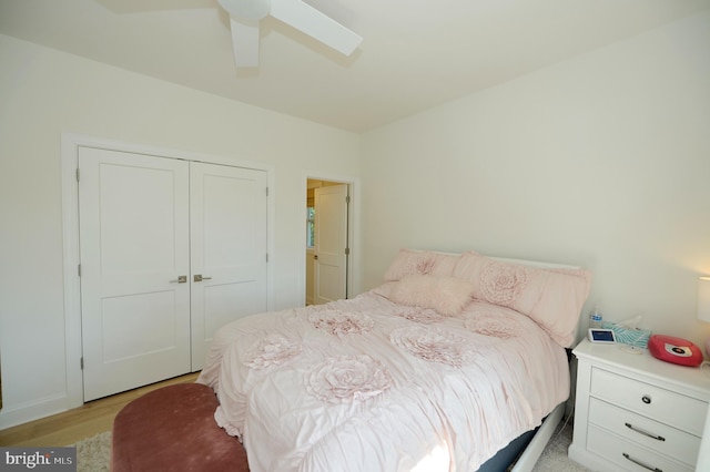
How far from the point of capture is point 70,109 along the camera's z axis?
2127 millimetres

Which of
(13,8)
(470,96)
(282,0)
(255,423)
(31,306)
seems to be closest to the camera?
(255,423)

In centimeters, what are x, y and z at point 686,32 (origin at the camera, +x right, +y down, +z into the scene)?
(197, -121, 171)

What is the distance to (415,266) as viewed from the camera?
2732 millimetres

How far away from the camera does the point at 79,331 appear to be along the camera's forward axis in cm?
221

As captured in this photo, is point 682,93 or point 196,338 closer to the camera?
point 682,93

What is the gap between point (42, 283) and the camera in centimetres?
207

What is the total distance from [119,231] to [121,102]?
3.41 feet

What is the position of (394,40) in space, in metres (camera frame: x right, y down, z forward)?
(0.26, -1.30, 1.91)

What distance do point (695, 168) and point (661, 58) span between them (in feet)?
2.38

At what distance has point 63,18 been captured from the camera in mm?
1744

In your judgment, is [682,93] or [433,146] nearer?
[682,93]

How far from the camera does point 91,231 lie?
2236mm

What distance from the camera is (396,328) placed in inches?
68.4

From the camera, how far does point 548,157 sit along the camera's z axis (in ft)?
7.41

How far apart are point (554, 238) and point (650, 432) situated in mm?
1252

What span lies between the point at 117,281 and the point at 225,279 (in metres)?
0.85

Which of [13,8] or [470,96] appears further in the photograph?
[470,96]

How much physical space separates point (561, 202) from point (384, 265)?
1.98 metres

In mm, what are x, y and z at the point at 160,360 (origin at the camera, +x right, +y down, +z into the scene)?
(-1746, 1119, 2568)

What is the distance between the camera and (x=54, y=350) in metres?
2.13

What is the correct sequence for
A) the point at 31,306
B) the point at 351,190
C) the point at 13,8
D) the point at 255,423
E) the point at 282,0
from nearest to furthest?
1. the point at 255,423
2. the point at 282,0
3. the point at 13,8
4. the point at 31,306
5. the point at 351,190

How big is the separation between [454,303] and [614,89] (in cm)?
182
